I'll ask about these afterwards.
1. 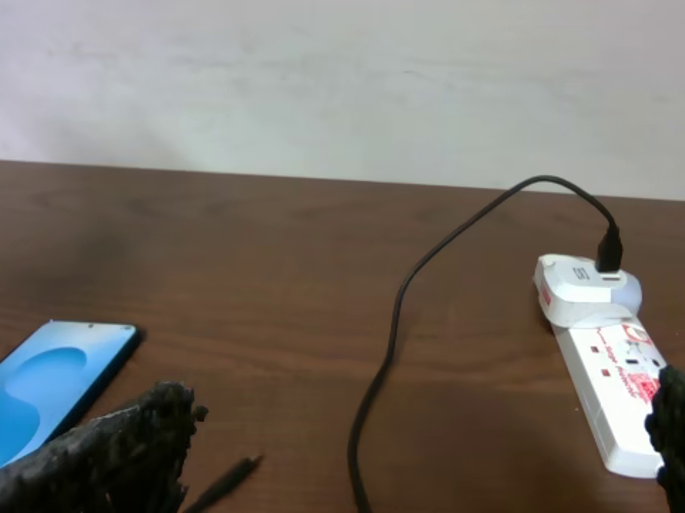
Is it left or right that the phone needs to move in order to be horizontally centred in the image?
right
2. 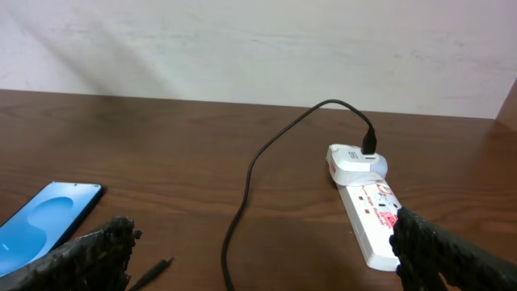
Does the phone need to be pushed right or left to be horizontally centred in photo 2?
right
